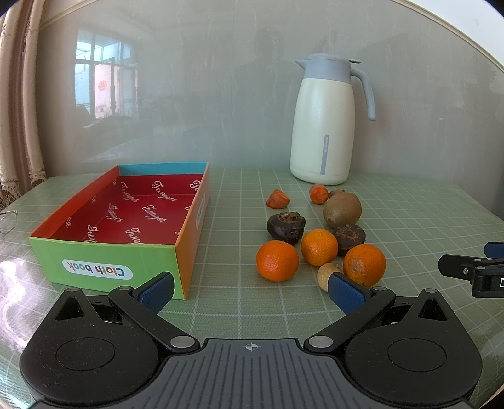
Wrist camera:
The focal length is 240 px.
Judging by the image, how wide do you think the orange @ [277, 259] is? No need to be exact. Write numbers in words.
four centimetres
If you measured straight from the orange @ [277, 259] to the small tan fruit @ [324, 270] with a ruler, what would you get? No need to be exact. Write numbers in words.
four centimetres
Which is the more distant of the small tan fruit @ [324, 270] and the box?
the box
